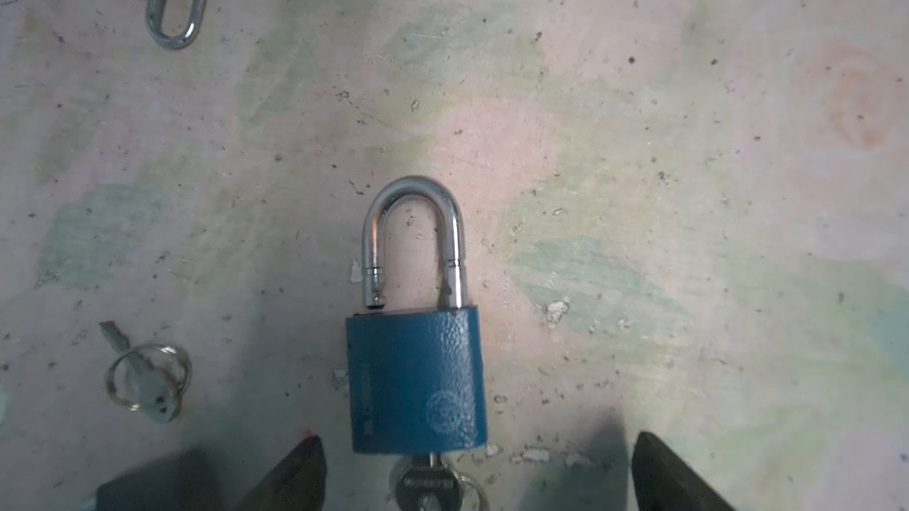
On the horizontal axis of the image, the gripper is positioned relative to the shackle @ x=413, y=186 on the right.
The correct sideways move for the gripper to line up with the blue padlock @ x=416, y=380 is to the left.
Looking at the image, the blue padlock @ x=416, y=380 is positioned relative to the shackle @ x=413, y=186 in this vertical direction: down.
